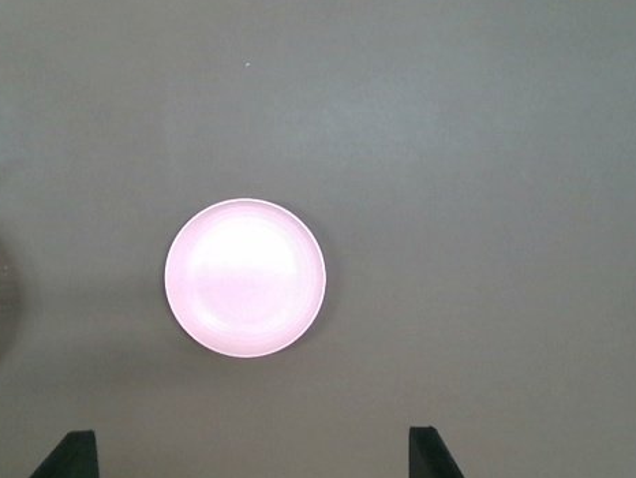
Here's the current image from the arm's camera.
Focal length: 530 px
How far into the scene is point (161, 60), counting from the camera? Roughly is fine. Answer: 63 cm
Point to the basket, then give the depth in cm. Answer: basket not visible
Find the distance between the pink plate and the camera. Roughly is fine. Answer: 66 cm
How far back from the lens is point (453, 32)? Roughly is fine. Answer: 65 cm
